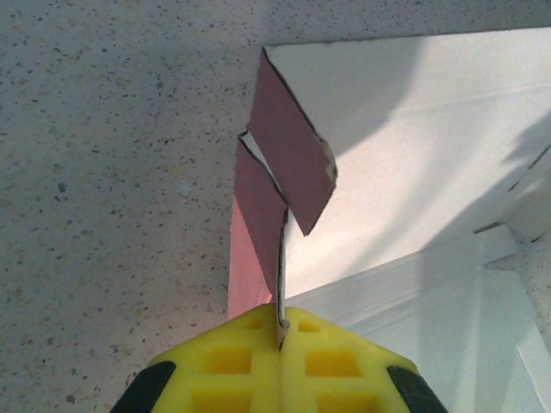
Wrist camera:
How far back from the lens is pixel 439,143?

160 millimeters

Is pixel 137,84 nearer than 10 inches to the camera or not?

yes

